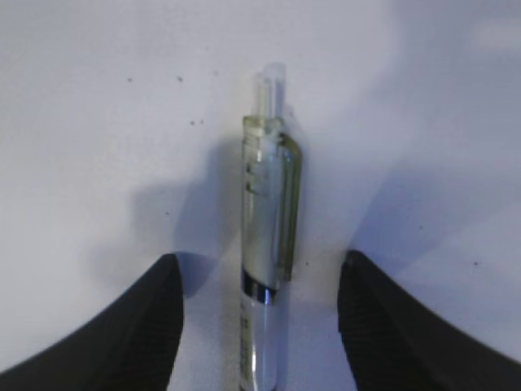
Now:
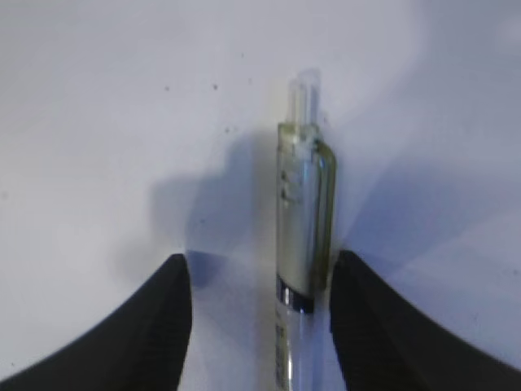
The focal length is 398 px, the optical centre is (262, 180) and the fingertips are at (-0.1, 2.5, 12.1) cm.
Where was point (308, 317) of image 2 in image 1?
[273, 308]
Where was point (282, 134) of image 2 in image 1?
[247, 127]
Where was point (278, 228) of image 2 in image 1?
[243, 221]
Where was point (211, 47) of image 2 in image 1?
[175, 39]
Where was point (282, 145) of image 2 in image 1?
[247, 138]
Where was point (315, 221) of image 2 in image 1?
[280, 214]
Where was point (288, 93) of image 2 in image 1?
[253, 86]
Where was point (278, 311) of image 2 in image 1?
[242, 303]
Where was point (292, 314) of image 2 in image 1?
[257, 305]
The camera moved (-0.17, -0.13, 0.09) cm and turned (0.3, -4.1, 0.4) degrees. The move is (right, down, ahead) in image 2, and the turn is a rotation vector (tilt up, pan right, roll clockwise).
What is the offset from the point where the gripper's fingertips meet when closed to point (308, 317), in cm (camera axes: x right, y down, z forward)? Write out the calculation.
In image 1: (273, 308)
Lens distortion: small
Without the rotation = (273, 308) rotated by (-0.3, 4.1, -0.4) degrees = (303, 311)
Parallax in y = 311 − 317 = -6 px, too small to triangulate
Estimated depth ≈ 11.7 cm
Right of the camera = (x − centre x) × depth / focal length = (308 − 262) × 11.7 / 398 = 1.4 cm
Down from the camera = (y − centre y) × depth / focal length = (317 − 180) × 11.7 / 398 = 4.0 cm
From the fingertips = (right, down, depth) − fingertips = (1.4, 4.0, 11.7) − (-0.1, 2.5, 12.1) = (1.5, 1.5, -0.4) cm
Between the fingers? maybe
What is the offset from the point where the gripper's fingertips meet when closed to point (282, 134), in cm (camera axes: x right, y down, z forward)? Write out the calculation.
In image 1: (247, 127)
Lens distortion: small
Without the rotation = (247, 127) rotated by (-0.3, 4.1, -0.4) degrees = (275, 129)
Parallax in x = 275 − 282 = -7 px, too small to triangulate
Estimated depth ≈ 10.4 cm
Right of the camera = (x − centre x) × depth / focal length = (282 − 262) × 10.4 / 398 = 0.5 cm
Down from the camera = (y − centre y) × depth / focal length = (134 − 180) × 10.4 / 398 = -1.2 cm
From the fingertips = (right, down, depth) − fingertips = (0.5, -1.2, 10.4) − (-0.1, 2.5, 12.1) = (0.6, -3.7, -1.7) cm
Between the fingers? no
